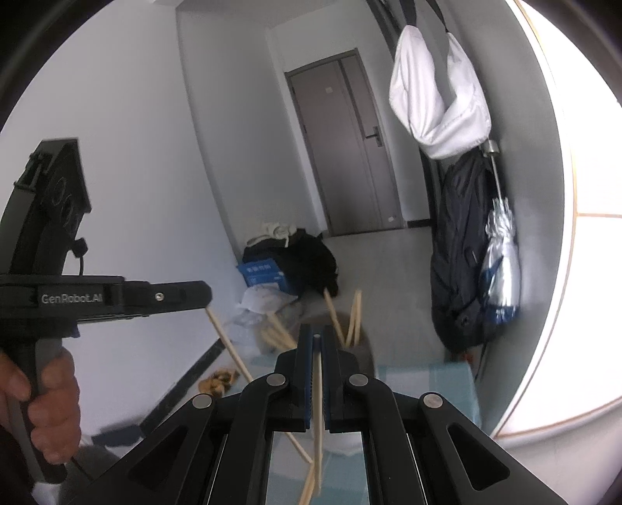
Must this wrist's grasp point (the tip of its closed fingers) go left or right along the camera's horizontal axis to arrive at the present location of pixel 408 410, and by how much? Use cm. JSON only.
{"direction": "right", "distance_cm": 2.9}

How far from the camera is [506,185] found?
1.066 feet

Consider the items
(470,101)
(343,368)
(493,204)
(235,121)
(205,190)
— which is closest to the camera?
(343,368)

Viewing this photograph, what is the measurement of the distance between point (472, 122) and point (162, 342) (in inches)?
52.40

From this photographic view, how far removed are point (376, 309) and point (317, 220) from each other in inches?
64.54

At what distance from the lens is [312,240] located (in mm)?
1452

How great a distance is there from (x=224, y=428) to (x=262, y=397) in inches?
0.73

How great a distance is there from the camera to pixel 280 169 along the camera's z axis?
6.649ft

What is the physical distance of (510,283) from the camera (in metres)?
0.320

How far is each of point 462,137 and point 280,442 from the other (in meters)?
0.587

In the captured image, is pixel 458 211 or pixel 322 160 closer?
pixel 458 211

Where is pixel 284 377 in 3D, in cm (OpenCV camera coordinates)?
(-1.2, 3.9, 8.0)

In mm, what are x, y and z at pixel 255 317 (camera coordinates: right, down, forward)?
(-338, 267, 1268)

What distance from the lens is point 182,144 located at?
1064 mm

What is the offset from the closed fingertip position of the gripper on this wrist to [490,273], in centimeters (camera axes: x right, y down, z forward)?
(30.4, -2.9, 21.3)

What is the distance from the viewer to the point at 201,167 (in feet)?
3.955

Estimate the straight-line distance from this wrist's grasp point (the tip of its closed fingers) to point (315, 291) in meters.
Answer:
1.499

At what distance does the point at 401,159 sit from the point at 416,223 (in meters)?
0.698

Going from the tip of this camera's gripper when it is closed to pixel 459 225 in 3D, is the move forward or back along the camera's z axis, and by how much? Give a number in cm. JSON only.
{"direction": "forward", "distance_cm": 25.8}

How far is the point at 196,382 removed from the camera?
1038mm

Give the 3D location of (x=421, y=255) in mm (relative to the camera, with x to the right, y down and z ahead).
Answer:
(812, -107, 1734)

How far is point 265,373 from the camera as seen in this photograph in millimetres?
459

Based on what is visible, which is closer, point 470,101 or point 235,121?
point 470,101

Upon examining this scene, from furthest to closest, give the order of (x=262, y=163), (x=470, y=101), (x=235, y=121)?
(x=262, y=163) → (x=235, y=121) → (x=470, y=101)

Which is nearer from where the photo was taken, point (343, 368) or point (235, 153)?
point (343, 368)

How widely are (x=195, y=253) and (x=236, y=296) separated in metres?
0.392

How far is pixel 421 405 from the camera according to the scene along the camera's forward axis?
6.3 cm
